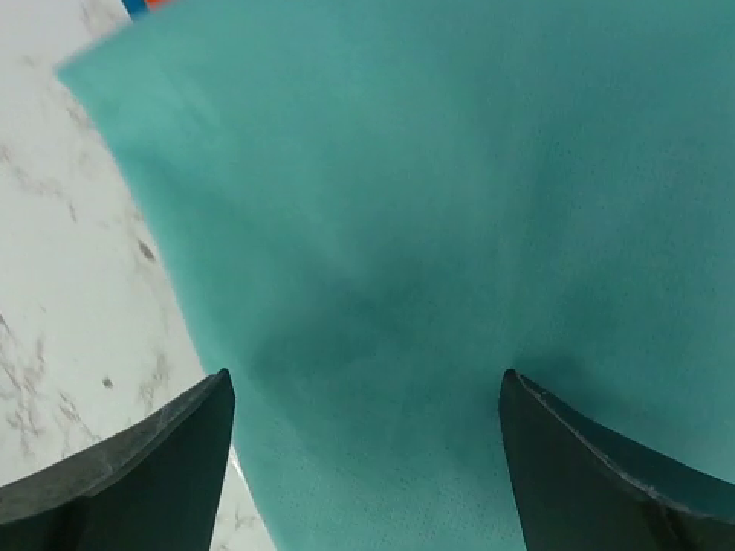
Are my finger tips less than 10 cm off from the teal shirt seen at column 498, row 170?
Answer: Yes
